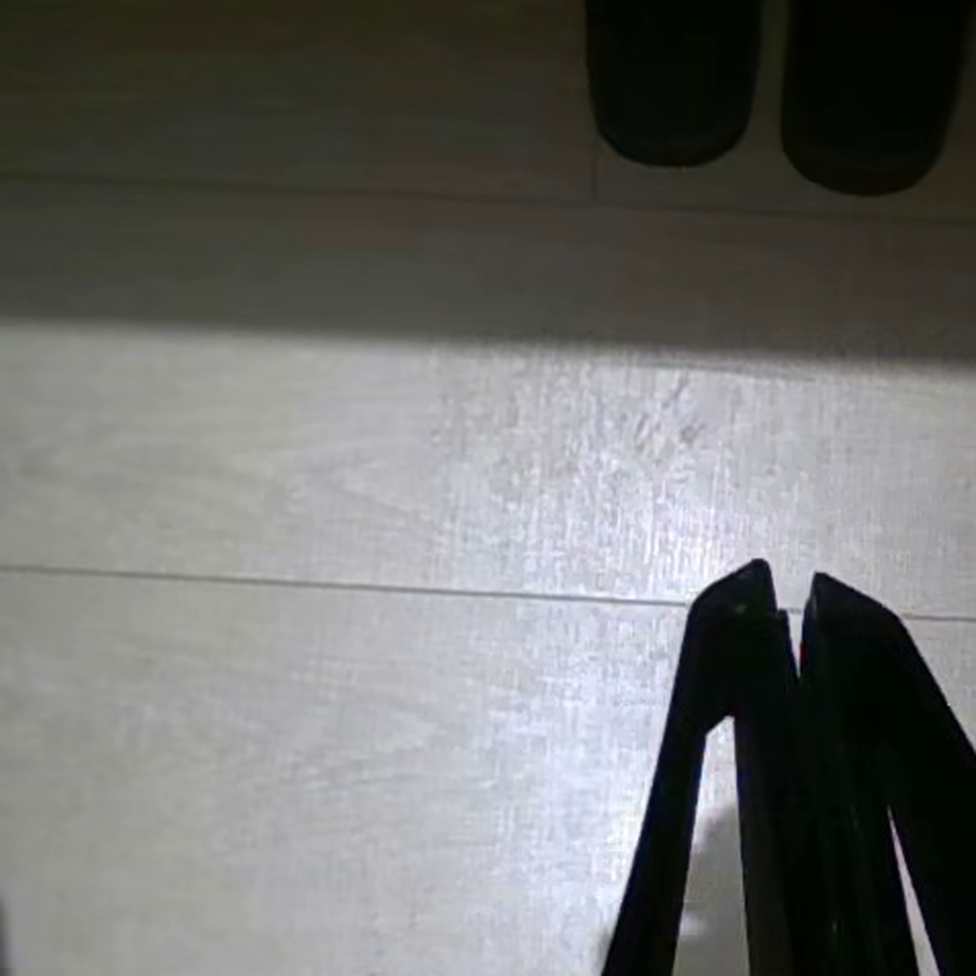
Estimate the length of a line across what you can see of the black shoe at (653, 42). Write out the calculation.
True size: about 8.4 cm
Endpoints: (588, 42), (758, 42)
Apparent size = 758 - 588 = 170 px
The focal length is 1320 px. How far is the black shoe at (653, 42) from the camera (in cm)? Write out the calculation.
Distance from the camera = focal length * true size / apparent size = 1320 * 8.4 / 170 = 65.2 cm
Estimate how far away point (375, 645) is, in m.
0.61
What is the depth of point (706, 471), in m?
0.63
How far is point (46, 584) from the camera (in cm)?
61.9
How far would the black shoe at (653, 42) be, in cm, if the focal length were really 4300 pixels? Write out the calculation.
Distance from the camera = focal length * true size / apparent size = 4300 * 8.4 / 170 = 212.5 cm
